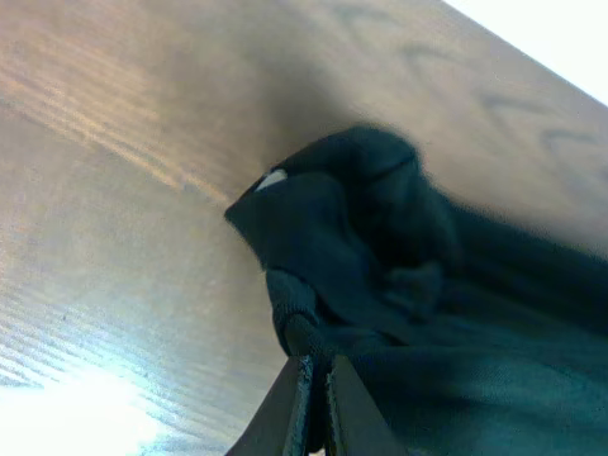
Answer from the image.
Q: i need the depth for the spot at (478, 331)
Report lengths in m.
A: 0.388 metres
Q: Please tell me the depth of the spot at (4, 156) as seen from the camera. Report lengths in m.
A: 0.326 metres
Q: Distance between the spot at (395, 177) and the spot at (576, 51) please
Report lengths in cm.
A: 31.1 centimetres
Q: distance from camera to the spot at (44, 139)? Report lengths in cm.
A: 33.7 centimetres
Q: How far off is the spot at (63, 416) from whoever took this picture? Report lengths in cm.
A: 30.6 centimetres
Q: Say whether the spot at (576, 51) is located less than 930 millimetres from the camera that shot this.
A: Yep
